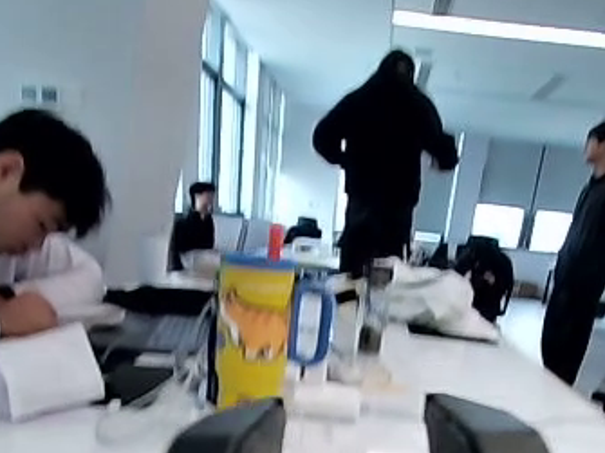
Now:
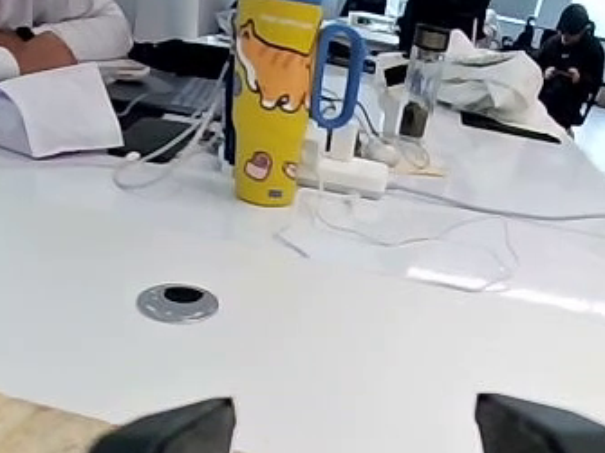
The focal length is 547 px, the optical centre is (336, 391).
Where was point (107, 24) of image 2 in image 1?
[85, 278]
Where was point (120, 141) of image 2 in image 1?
[101, 392]
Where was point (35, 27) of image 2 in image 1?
[15, 285]
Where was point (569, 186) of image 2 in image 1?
[523, 391]
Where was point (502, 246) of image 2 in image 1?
out of view
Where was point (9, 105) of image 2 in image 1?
out of view
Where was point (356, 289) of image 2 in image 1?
out of view
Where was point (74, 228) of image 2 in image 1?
out of view
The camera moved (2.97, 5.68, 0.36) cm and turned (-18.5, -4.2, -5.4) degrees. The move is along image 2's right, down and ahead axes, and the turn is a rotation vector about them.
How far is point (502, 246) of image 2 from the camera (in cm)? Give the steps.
In image 1: out of view, so can't triangulate
Depth ≈ 57.7 cm
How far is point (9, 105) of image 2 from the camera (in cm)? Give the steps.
In image 1: out of view, so can't triangulate
Depth ≈ 60.0 cm
